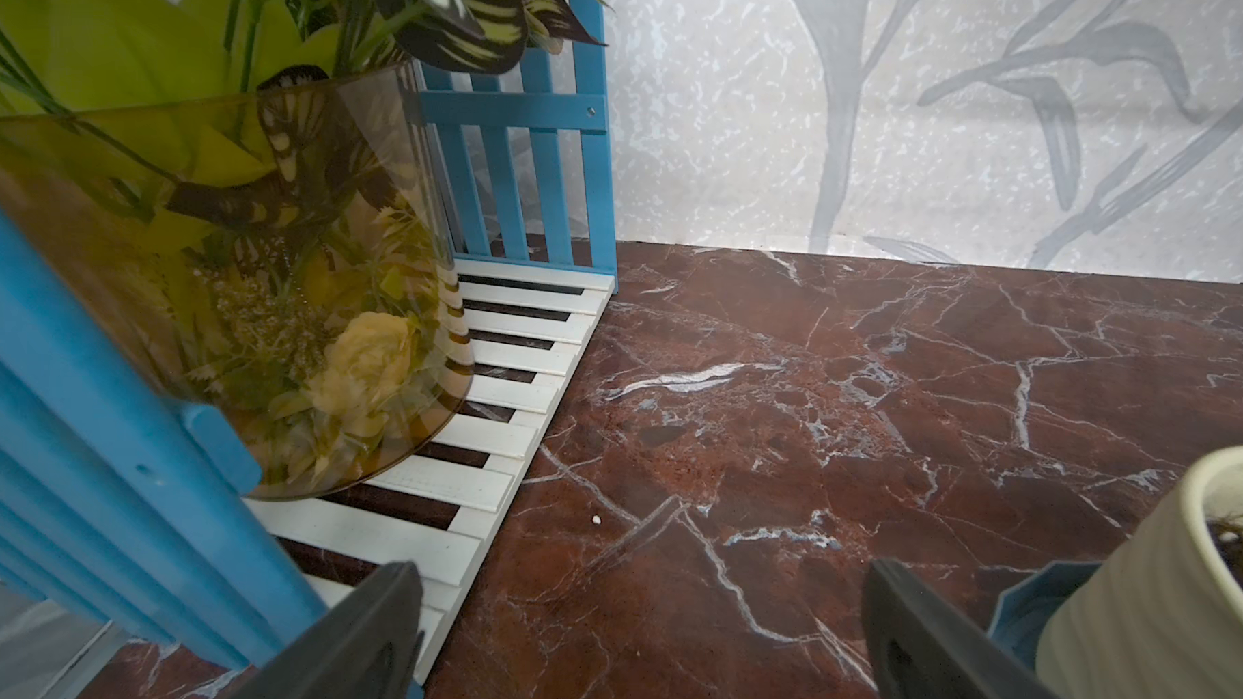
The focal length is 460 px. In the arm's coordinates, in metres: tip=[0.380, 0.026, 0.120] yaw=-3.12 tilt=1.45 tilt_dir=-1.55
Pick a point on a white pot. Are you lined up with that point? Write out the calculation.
White pot: at (1160, 655)
Spot straight below the gripper: below the picture
Error right in the picture ≈ 0.136 m
Error up in the picture ≈ 0.004 m
Picture right, in the arm's axes = (cos(yaw), sin(yaw)) = (cos(-3.12), sin(-3.12)) = (-1.000, -0.022)
Picture up, in the arm's axes = (-sin(yaw), cos(yaw)) = (0.022, -1.000)
Move = error right × picture right + error up × picture up = 0.136 × (-1.000, -0.022) + 0.004 × (0.022, -1.000) = (-0.136, -0.007) m
Goal = tip + move = (0.380, 0.026) + (-0.136, -0.007) = (0.244, 0.019) m
Distance to move = √((-0.136)² + (-0.007)²) = 0.136 m
Lined up (within 0.02 m)? 0.136 ≥ 0.02, so no
